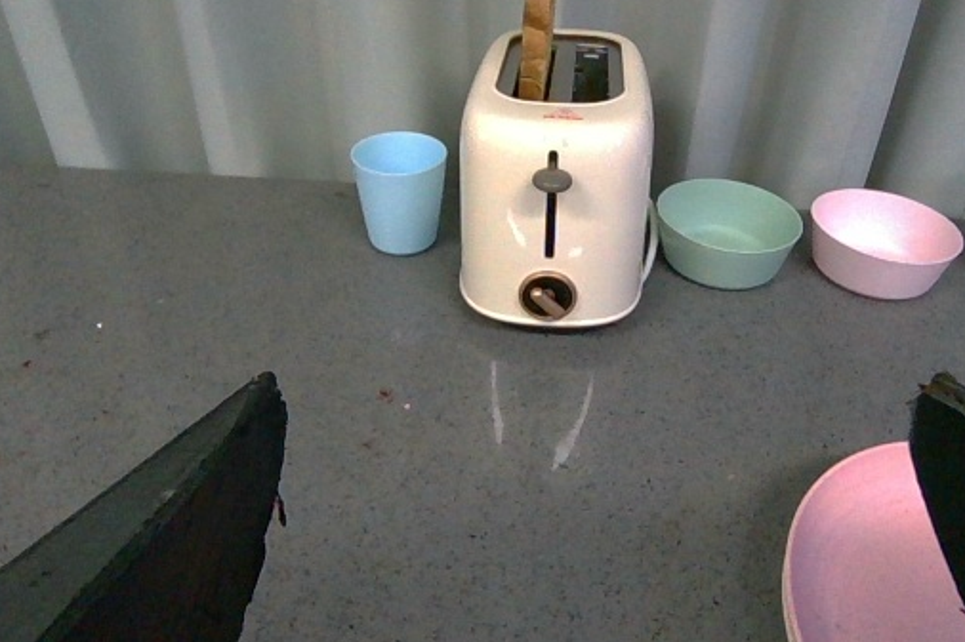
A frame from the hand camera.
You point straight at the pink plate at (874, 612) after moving 0.162 m to the right and 0.275 m down.
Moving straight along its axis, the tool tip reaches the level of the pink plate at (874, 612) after 0.153 m.
